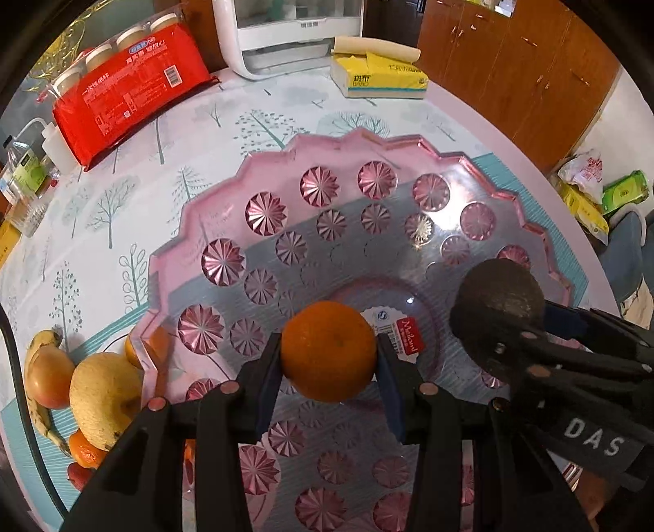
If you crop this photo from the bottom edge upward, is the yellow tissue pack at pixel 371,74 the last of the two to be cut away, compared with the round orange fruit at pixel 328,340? yes
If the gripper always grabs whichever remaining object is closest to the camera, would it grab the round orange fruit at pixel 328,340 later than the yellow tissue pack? no
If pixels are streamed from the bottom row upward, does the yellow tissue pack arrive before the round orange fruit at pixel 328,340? no
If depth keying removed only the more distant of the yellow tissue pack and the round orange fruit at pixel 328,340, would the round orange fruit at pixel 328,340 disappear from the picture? no
